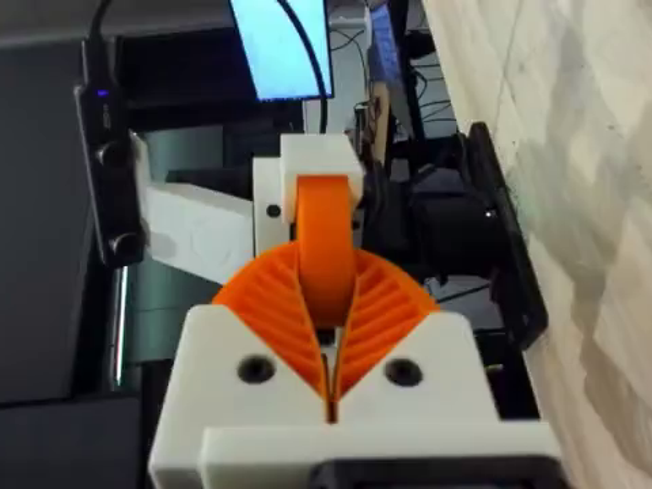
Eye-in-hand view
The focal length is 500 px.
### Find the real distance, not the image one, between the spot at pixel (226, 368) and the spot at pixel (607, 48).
26.4 cm

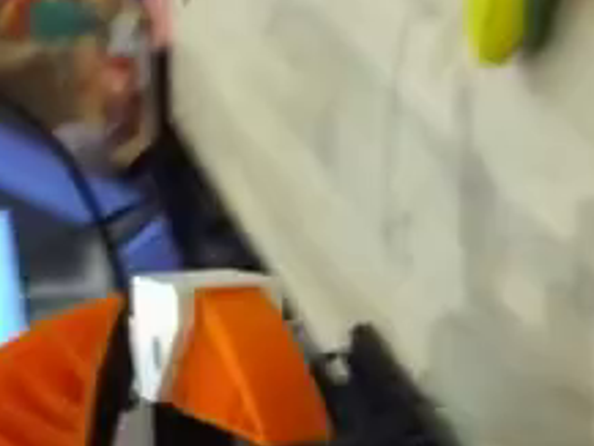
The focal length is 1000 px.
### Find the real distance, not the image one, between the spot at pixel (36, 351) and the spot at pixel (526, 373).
32.7 cm

